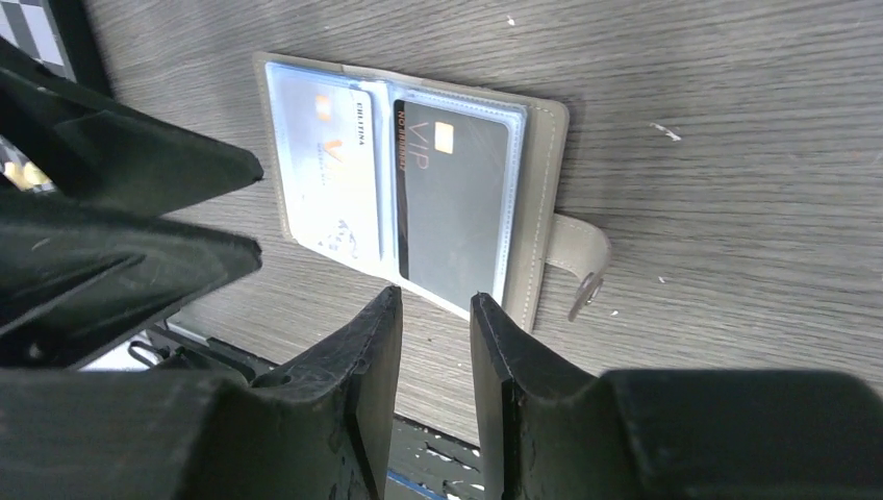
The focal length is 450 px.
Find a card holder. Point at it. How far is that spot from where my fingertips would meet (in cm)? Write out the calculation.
Where the fingertips would meet: pixel (434, 302), depth ≈ 14.9 cm
Card holder: pixel (488, 234), depth ≈ 17.6 cm
Ahead = object depth - fingertip depth = 17.6 - 14.9 = 2.7 cm
Right of the fingertips ≈ 2.1 cm
Down from the fingertips ≈ -2.3 cm
Distance = √(ahead² + right² + down²) = √(2.7² + 2.1² + (-2.3)²) = 4.1 cm
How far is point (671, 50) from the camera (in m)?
0.128
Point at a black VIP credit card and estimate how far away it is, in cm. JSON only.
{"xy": [452, 145], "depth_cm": 16.9}
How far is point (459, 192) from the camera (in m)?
0.175
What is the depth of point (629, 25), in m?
0.131
